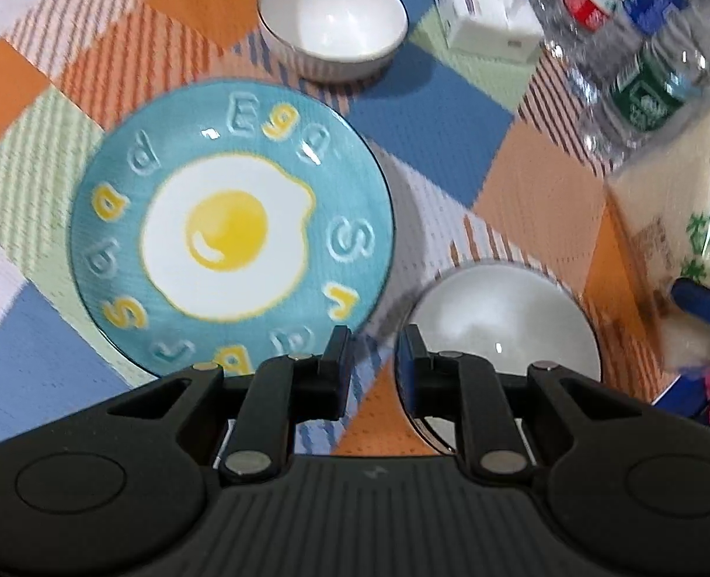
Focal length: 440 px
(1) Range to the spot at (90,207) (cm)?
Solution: ~24.3 cm.
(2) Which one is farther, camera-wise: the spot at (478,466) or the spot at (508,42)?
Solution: The spot at (508,42).
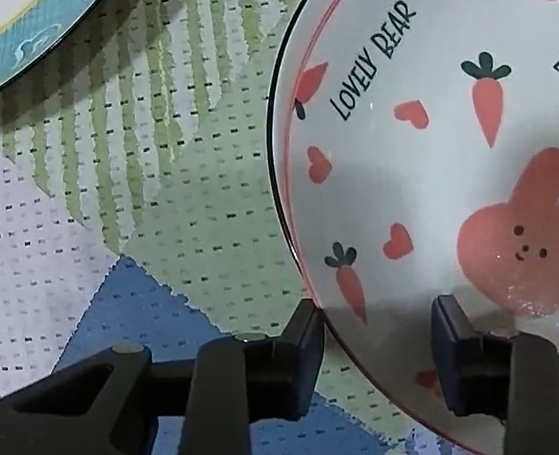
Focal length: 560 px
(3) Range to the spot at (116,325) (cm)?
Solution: ~20.6 cm.
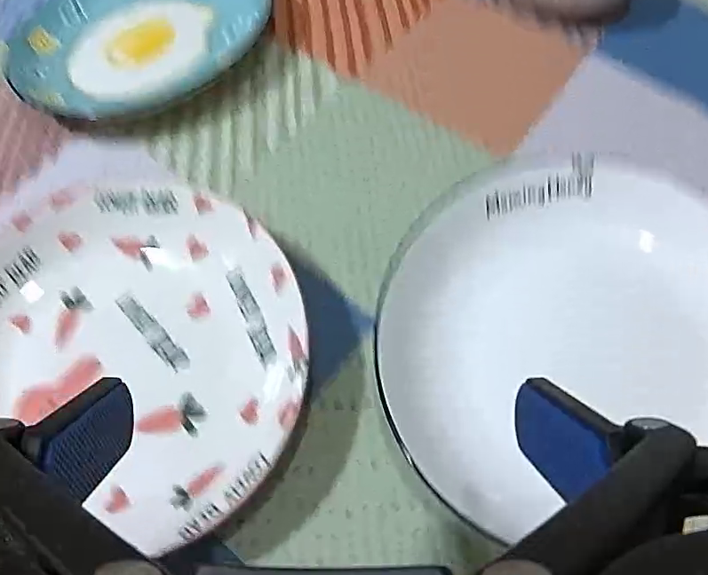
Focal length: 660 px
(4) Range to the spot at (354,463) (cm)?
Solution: ~30.7 cm.
